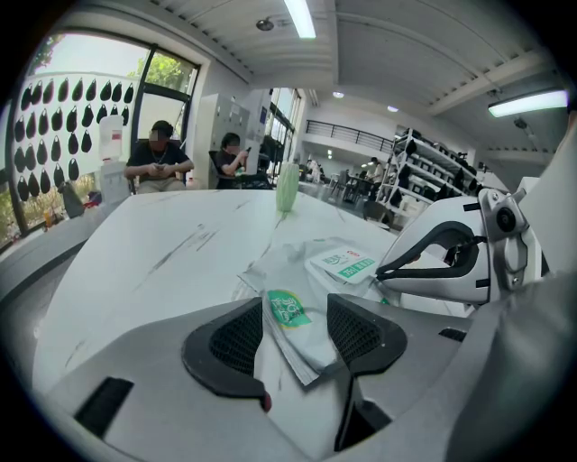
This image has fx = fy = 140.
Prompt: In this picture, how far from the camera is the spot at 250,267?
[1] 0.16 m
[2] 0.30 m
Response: [1] 0.16 m

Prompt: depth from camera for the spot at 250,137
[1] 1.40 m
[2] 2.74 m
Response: [2] 2.74 m

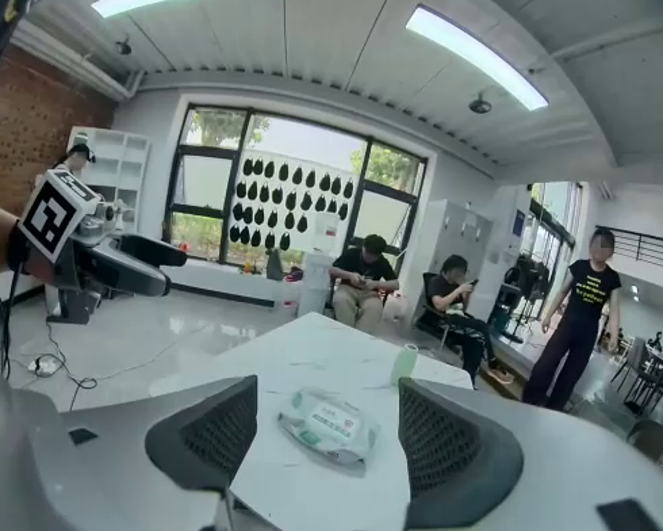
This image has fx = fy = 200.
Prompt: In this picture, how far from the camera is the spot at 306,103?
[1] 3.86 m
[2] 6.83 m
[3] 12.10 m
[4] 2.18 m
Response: [4] 2.18 m

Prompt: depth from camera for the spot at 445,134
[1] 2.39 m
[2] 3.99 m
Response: [1] 2.39 m

